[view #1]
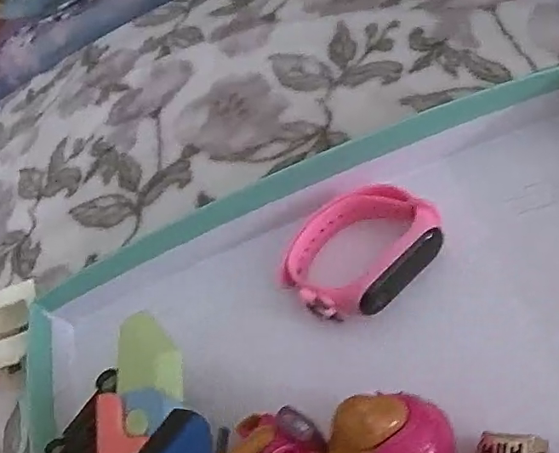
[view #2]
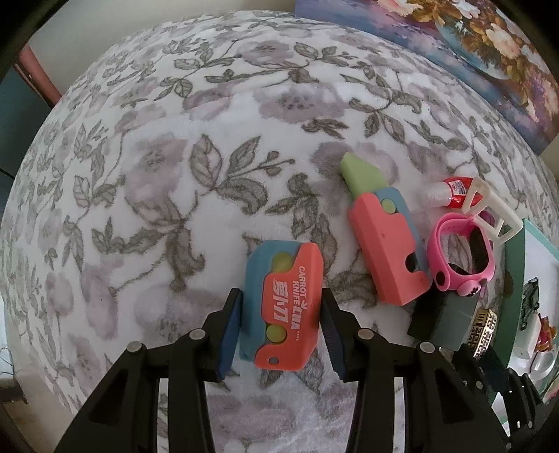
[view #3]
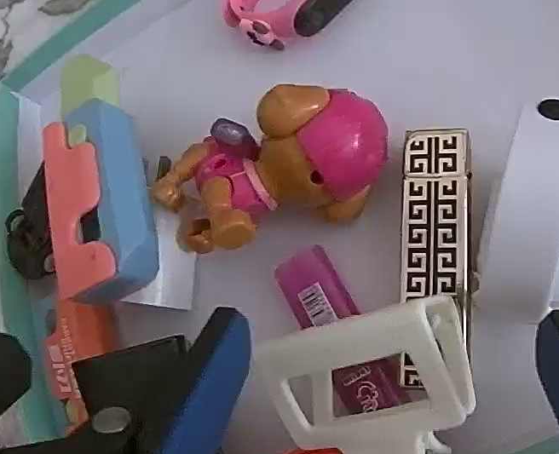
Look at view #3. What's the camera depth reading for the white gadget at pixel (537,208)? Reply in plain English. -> It's roughly 4.3 inches from the lens.
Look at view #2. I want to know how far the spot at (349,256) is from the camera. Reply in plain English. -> The camera is 5.1 inches from the spot at (349,256).
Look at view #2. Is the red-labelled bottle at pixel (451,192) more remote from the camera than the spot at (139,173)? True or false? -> False.
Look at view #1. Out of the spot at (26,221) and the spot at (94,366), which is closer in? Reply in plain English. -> That would be the spot at (94,366).
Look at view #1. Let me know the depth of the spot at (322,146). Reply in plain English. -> I'd estimate 10.4 inches.
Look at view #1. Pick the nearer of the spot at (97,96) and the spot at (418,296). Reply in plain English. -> The spot at (418,296).
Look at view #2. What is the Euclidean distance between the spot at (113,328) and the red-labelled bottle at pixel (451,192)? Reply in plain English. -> Around 10.9 inches, point to point.
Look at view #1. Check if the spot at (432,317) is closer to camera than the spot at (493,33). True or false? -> True.
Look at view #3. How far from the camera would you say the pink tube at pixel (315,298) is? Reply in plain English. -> The pink tube at pixel (315,298) sits about 6.6 inches away.
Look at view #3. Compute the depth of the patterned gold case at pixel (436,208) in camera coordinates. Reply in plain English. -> That's 5.9 inches.
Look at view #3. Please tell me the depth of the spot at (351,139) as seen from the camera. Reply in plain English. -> I'd say 5.8 inches.
